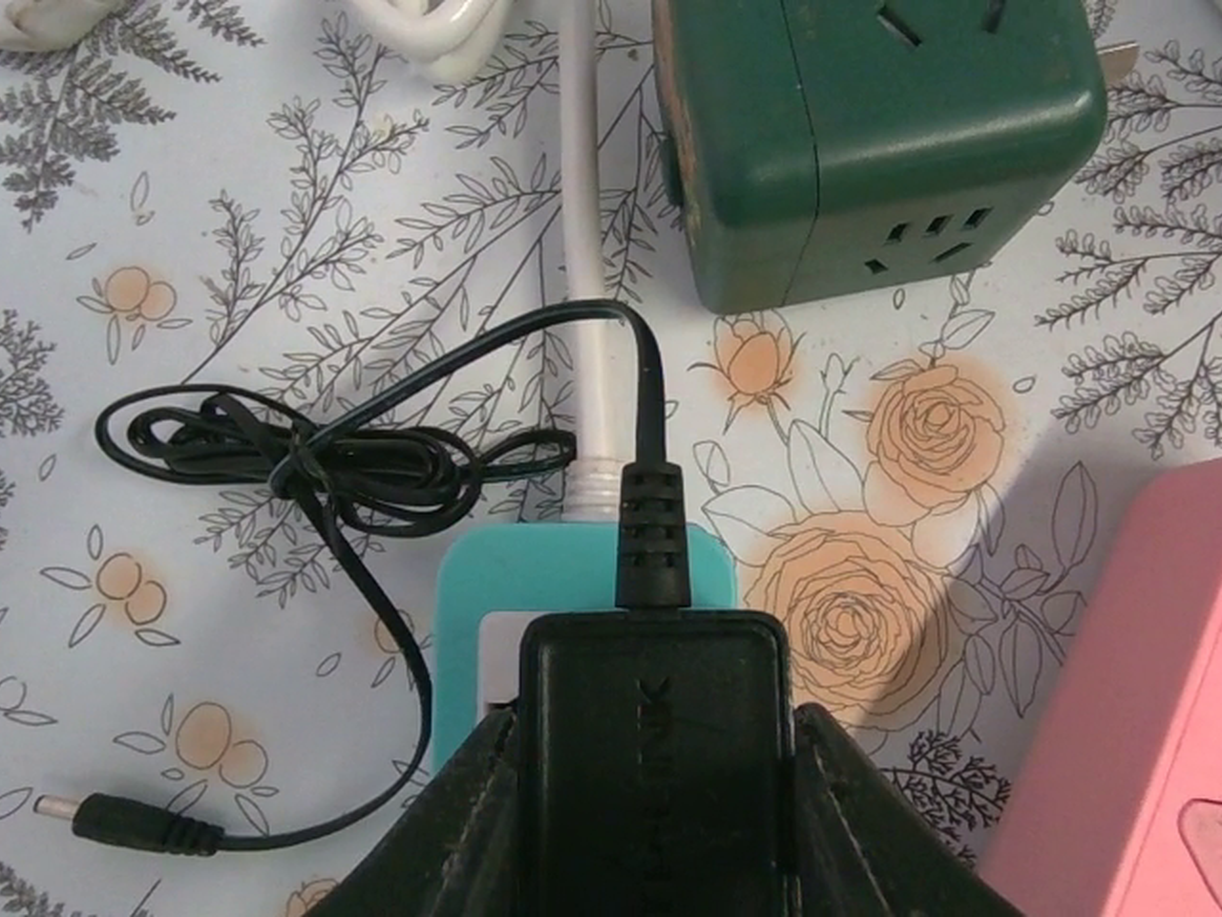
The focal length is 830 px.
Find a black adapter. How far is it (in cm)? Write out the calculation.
Position in the image: (655, 721)
Opposite edges: (520, 764), (789, 764)
Size in pixels = 789 - 520 = 269 px
Real size ≈ 2.6 cm
Depth = focal length * real size / size in pixels = 830 * 2.6 / 269 = 8.0 cm
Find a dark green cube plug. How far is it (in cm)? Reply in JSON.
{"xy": [886, 125], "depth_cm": 11.3}
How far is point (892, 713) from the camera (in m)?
0.157
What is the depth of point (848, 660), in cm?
15.8
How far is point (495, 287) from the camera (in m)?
0.172
